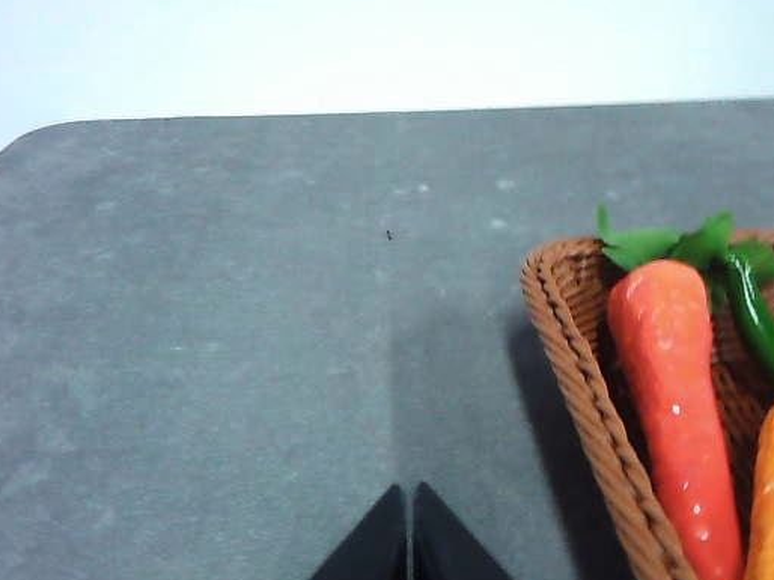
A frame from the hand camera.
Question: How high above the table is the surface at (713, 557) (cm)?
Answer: Approx. 3.0 cm

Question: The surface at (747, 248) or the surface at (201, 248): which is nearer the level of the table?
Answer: The surface at (201, 248)

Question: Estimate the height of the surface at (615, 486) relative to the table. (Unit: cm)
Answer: Approx. 6.5 cm

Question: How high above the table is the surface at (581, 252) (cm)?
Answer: Approx. 6.3 cm

